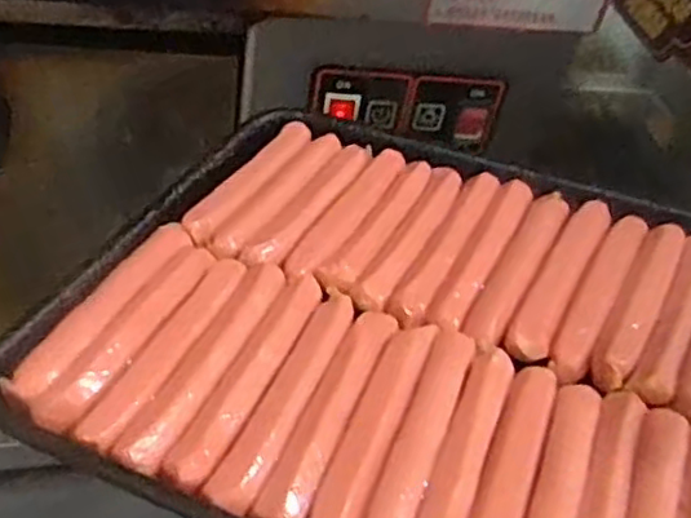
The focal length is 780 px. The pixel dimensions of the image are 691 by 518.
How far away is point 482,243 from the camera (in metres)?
0.397

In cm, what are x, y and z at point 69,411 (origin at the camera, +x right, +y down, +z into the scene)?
(-10.7, 6.0, 30.2)

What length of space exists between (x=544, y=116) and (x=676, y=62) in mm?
281

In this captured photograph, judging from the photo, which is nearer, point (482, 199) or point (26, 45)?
point (482, 199)

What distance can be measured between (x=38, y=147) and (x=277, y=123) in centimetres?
21.0

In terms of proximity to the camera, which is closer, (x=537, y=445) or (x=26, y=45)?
(x=537, y=445)

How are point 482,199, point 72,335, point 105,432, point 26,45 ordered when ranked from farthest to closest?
point 26,45
point 482,199
point 72,335
point 105,432

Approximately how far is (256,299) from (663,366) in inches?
7.17

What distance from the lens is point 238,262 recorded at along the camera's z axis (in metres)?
0.379

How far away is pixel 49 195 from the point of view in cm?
60.5

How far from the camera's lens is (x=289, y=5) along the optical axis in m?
0.516

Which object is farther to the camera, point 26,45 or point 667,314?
point 26,45

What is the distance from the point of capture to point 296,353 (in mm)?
332

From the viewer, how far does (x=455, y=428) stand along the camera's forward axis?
308 mm

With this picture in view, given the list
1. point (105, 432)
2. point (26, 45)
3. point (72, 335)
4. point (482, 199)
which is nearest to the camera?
point (105, 432)

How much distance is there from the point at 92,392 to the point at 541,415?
18.3 centimetres

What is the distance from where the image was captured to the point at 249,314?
0.347m

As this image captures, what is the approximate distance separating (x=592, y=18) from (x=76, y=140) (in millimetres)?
372

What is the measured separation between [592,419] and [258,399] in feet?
0.450

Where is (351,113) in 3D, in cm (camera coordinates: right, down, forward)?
(0.6, -10.4, 59.0)

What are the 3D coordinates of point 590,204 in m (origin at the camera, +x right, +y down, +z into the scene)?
(0.133, -0.028, 0.424)

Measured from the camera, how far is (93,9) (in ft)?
1.687

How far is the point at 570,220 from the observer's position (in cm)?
41.8
